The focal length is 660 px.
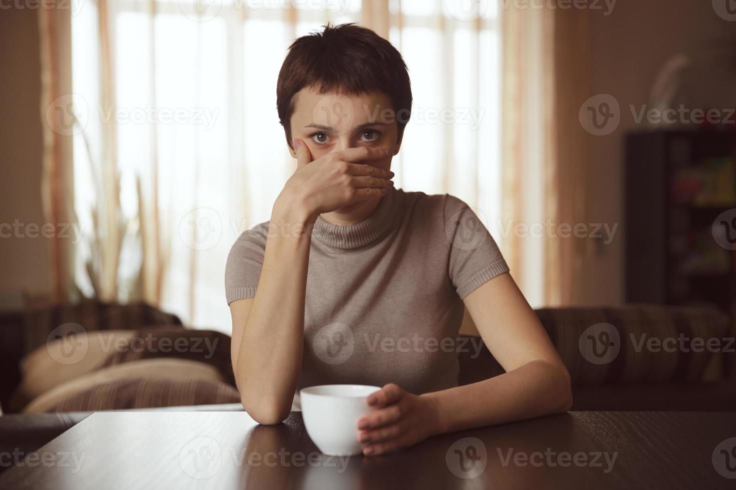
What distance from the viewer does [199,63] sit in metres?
3.83

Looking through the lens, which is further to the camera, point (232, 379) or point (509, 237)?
point (509, 237)

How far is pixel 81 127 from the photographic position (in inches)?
146

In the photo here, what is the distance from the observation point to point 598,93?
179 inches

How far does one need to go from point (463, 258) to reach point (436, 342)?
171mm

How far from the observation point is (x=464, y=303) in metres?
1.32

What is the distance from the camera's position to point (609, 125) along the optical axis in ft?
15.4

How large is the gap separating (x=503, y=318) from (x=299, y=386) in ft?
1.32

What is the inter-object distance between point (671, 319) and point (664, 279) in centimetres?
278

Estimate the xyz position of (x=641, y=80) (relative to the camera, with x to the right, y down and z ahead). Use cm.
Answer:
(192, -116, 461)

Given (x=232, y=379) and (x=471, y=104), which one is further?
(x=471, y=104)

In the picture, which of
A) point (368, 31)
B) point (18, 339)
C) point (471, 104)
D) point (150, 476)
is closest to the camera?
point (150, 476)

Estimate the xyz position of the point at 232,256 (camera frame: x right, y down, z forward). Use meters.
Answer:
(-0.26, 0.02, 1.27)

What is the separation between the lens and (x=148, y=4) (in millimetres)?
3779

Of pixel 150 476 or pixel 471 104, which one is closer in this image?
pixel 150 476

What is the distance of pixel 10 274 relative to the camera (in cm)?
374

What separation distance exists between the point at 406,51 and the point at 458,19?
40 cm

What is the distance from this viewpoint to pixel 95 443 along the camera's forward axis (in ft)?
2.76

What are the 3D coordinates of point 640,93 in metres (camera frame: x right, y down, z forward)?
(1.90, -1.06, 4.60)

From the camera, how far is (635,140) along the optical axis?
4445mm

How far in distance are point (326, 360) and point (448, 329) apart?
0.86 ft

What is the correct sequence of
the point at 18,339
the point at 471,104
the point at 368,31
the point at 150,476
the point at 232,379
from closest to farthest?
the point at 150,476, the point at 368,31, the point at 232,379, the point at 18,339, the point at 471,104

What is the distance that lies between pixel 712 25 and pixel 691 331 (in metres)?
3.91
